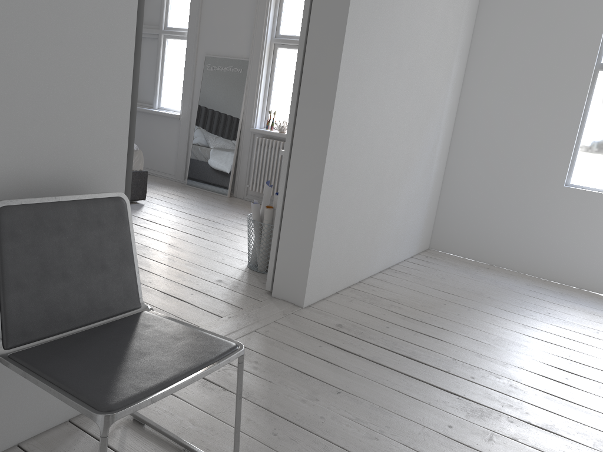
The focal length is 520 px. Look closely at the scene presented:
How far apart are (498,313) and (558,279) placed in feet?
4.32

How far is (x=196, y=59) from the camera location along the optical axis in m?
6.17

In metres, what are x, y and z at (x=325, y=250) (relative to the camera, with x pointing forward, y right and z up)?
(3.08, 0.14, -0.16)

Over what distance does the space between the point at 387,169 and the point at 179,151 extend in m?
3.58

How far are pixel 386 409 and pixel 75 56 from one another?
167 centimetres

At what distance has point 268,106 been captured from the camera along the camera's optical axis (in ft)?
19.1

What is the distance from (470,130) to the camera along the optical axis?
4628 mm

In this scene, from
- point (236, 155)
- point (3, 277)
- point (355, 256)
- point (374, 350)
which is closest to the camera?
point (3, 277)

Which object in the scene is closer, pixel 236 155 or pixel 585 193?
pixel 585 193

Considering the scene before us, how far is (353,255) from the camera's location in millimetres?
3457

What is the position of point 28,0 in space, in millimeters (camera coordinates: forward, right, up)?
(1320, -690, 566)

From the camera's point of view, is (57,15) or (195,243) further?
(195,243)

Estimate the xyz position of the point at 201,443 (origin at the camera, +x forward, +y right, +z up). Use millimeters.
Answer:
(1724, -330, -724)

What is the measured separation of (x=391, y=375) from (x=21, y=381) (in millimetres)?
1505

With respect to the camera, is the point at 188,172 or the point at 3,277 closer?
the point at 3,277

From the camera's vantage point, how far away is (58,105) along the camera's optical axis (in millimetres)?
1452

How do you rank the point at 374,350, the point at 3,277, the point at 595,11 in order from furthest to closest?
the point at 595,11 > the point at 374,350 > the point at 3,277

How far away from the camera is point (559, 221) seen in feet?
14.2

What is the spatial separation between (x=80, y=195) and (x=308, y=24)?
1.82m

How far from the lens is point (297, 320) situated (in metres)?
2.83

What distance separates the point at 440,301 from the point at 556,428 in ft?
4.55

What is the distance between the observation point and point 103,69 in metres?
1.55

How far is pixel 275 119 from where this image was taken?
570 centimetres
